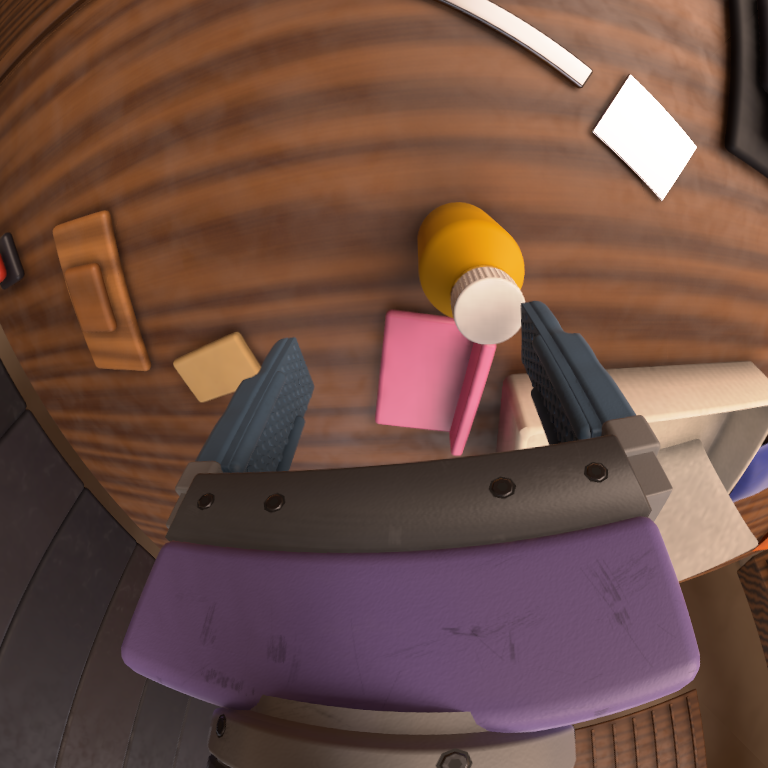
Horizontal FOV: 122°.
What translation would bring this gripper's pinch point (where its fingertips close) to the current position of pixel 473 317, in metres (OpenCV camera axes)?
(0.029, -0.014, 0.005)

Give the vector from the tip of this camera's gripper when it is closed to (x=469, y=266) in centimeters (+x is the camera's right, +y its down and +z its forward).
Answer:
(3.1, -4.3, 1.8)

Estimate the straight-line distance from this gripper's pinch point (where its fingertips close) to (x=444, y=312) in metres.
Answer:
0.07

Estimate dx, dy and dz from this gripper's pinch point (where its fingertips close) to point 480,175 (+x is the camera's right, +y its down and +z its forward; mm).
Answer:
(62, -141, 83)

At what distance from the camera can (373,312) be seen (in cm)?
31.2

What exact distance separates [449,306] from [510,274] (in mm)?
38

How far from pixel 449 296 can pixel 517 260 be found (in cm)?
4.5

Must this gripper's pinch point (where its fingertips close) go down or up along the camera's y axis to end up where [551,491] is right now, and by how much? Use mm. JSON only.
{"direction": "down", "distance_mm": 34}

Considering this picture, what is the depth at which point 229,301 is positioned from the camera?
0.31 metres

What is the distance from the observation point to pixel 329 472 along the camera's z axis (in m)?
0.07

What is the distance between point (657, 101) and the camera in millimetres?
165

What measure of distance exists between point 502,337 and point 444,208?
125mm

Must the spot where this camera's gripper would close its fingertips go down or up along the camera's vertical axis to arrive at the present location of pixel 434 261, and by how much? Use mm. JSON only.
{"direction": "up", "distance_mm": 51}

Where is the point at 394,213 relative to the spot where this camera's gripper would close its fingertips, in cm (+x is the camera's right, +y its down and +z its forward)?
(-0.3, -11.6, 10.7)

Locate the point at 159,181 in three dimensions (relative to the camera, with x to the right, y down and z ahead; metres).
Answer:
(-0.200, -0.181, 0.243)

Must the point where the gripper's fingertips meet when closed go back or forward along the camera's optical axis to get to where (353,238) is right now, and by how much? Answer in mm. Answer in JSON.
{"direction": "forward", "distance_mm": 121}

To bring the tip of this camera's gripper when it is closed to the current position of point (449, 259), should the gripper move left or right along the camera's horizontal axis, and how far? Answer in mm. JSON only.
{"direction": "right", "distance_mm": 23}

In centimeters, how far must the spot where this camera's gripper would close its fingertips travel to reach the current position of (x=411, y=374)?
18.4

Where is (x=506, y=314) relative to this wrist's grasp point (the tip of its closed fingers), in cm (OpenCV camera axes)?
(4.4, -1.6, 0.2)

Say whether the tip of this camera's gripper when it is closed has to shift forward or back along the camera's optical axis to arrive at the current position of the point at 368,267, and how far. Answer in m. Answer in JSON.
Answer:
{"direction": "forward", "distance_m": 0.135}
